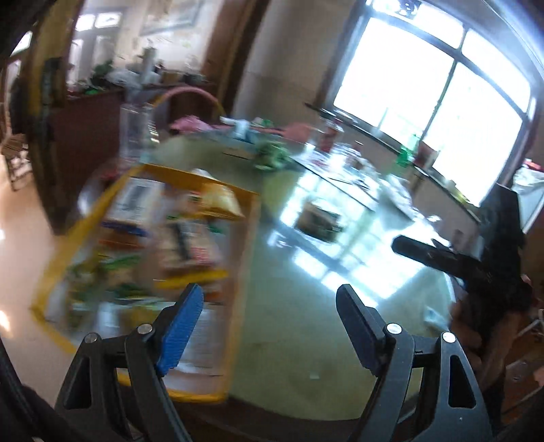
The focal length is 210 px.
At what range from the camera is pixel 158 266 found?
204mm

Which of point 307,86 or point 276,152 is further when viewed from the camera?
point 307,86

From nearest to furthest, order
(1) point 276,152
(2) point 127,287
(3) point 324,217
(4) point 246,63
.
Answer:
(2) point 127,287 < (3) point 324,217 < (1) point 276,152 < (4) point 246,63

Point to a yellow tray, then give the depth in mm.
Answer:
(244, 258), 258 mm

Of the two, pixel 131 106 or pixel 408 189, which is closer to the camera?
pixel 131 106

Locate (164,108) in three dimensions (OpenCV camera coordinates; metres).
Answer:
(-0.700, -0.809, 1.100)

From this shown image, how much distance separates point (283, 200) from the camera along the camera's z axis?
0.458 meters

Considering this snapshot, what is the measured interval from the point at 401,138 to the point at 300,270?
163.8 centimetres

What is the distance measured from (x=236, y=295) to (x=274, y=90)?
6.318ft

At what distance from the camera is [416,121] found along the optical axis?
3.928 feet

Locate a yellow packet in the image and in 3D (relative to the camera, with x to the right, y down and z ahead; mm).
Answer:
(217, 201), at (-72, -40, 285)

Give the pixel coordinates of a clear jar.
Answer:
[136, 133]

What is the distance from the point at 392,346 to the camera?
63 millimetres

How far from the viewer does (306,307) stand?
11.88 inches

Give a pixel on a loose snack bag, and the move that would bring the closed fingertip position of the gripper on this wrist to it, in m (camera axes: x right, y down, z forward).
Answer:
(317,221), offset (0.092, -0.051, 0.262)

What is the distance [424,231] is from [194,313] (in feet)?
2.774

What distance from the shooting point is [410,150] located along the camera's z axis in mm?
743

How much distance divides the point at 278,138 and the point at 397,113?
1.245m

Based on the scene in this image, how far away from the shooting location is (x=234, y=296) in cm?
22.9

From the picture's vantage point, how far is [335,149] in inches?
35.83

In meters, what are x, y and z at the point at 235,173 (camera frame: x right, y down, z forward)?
(-0.079, -0.131, 0.472)
